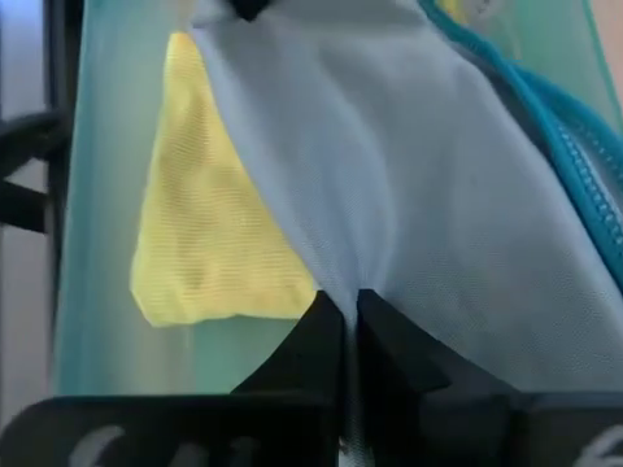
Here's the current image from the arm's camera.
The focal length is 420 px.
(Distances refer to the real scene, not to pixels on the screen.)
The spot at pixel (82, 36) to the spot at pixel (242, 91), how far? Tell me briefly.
I get 195mm.
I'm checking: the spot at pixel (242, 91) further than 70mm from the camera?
yes
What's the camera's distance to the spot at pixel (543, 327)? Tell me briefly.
129mm.
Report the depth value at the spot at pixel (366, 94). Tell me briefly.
About 157mm from the camera.
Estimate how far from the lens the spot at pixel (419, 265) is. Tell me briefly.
I'd say 140mm.
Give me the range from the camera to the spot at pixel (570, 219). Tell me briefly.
Roughly 134mm from the viewpoint.
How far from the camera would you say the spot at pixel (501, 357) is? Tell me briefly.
Depth: 129mm.
